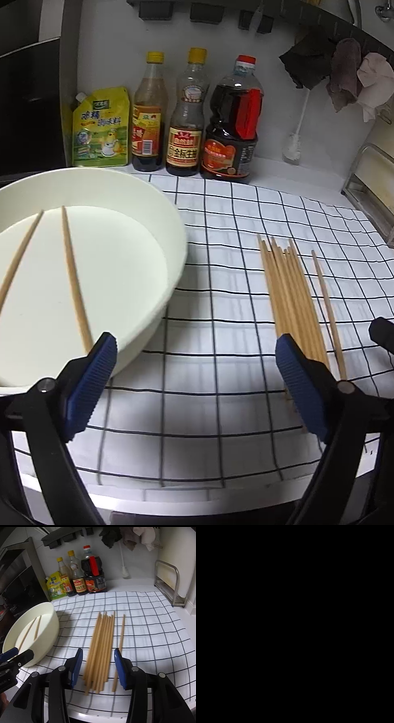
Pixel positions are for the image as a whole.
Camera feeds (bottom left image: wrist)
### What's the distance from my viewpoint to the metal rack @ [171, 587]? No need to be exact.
approx. 11 inches

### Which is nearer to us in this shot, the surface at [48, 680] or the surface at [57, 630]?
the surface at [48, 680]

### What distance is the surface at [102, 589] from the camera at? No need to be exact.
approx. 17 inches

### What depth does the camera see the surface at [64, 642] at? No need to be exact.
approx. 11 inches

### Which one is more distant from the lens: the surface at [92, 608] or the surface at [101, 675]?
the surface at [92, 608]

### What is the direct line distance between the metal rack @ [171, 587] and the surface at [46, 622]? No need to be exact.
approx. 21 inches

